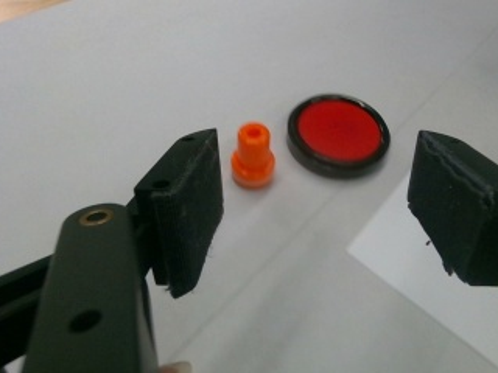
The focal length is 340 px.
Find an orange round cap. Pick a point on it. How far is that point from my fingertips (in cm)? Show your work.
Where the fingertips would meet: pixel (309, 172), depth ≈ 10.8 cm
Orange round cap: pixel (254, 159), depth ≈ 18.9 cm
Forward = object depth − fingertip depth = 18.9 − 10.8 = 8.1 cm
Right of the fingertips ≈ -2.7 cm
Down from the fingertips ≈ -1.1 cm
Straight-line distance = √(forward² + right² + down²) = √(8.1² + (-2.7)² + (-1.1)²) = 8.6 cm
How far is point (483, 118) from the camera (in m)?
0.265
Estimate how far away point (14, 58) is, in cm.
24.4
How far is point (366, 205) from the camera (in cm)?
20.4
